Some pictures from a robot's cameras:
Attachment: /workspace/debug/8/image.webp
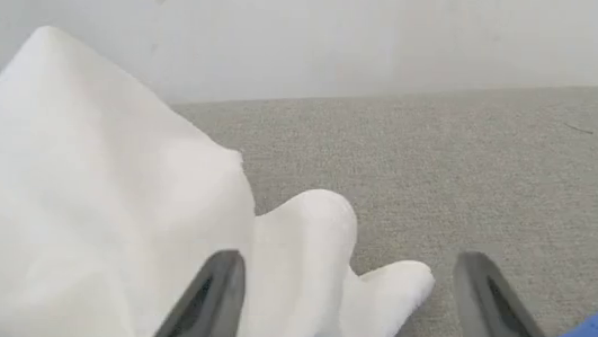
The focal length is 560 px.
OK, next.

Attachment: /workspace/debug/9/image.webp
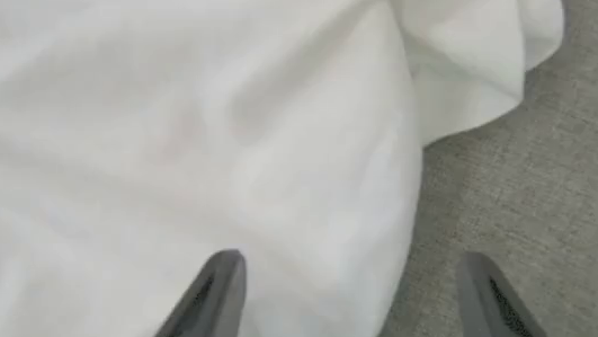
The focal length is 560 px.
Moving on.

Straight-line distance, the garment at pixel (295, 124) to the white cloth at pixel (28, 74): 83 mm.
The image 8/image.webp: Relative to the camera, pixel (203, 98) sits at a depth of 589 mm.
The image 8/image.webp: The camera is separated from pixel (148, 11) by 539 mm.
